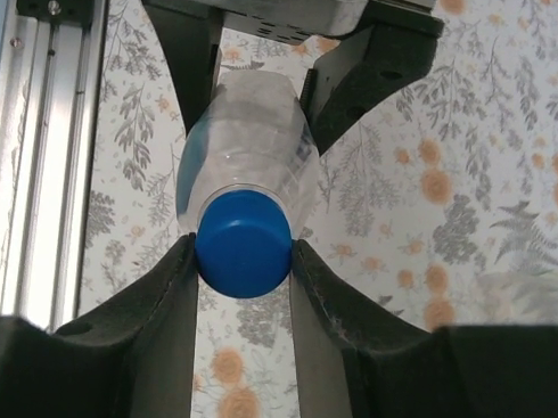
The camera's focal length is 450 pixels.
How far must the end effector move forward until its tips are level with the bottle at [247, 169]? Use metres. 0.025 m
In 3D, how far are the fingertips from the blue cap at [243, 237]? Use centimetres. 1.9 cm
